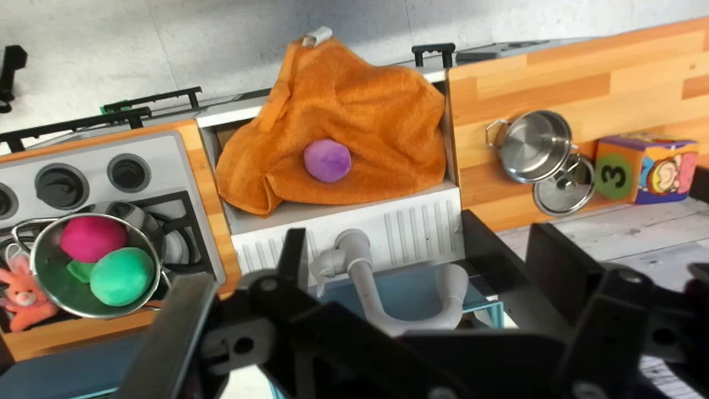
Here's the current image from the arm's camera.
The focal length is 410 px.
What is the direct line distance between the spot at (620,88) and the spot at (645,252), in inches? 8.6 in
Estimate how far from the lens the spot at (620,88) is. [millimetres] 537 mm
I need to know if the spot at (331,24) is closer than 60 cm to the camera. no
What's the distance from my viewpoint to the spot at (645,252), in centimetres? 47.9 cm
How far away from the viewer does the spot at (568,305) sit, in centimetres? 12.5 cm
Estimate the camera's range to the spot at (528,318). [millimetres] 416 mm
